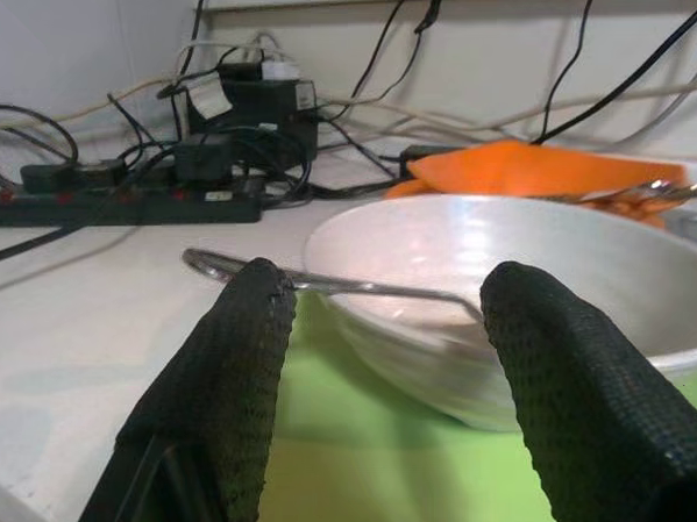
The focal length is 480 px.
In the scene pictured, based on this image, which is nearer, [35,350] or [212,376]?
[212,376]

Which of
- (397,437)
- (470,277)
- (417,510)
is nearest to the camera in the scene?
(417,510)

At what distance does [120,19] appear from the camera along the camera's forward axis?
2.001ft

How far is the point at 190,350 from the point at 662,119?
1.920 feet

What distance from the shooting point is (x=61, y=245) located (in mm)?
393

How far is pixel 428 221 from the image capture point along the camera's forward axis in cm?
24.1

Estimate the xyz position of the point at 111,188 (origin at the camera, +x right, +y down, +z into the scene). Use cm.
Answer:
(-22.1, -6.7, 43.6)

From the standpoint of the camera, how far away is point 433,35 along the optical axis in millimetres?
579

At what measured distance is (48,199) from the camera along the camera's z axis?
1.398ft

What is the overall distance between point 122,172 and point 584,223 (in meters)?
0.408

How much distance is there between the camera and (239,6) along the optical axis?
26.49 inches

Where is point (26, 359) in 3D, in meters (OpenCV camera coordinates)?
(-0.169, 0.052, 0.246)

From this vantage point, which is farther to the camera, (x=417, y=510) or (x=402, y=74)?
(x=402, y=74)

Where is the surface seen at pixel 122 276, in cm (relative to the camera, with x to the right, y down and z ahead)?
(-16.3, 1.1, 33.9)

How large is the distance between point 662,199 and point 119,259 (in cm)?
37.9

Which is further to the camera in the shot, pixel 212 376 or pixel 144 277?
pixel 144 277

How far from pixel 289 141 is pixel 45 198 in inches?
10.29

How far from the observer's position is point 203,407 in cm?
6.1

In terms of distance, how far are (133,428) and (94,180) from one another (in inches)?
17.51

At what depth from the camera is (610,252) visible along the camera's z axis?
0.209m

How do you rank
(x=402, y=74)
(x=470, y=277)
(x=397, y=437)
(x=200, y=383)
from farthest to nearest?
1. (x=402, y=74)
2. (x=470, y=277)
3. (x=397, y=437)
4. (x=200, y=383)

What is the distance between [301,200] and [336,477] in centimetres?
35.7

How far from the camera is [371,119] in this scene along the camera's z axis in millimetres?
654
